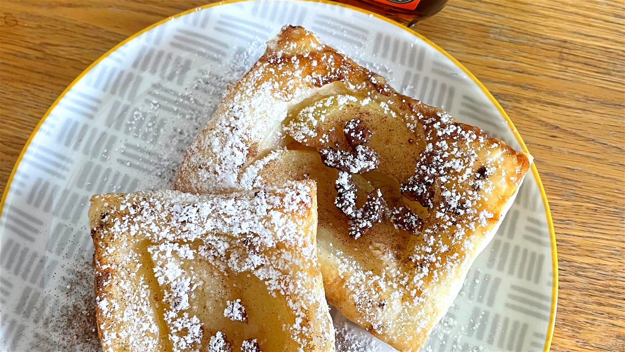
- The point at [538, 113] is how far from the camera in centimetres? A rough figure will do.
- Roughly 29 cm
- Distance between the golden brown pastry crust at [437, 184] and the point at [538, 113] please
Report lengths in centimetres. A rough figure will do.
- Roughly 10 cm
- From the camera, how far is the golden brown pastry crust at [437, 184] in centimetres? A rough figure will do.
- Roughly 23 cm
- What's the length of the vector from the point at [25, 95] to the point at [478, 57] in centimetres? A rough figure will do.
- Roughly 22 cm
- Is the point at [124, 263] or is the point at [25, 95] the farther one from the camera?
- The point at [25, 95]
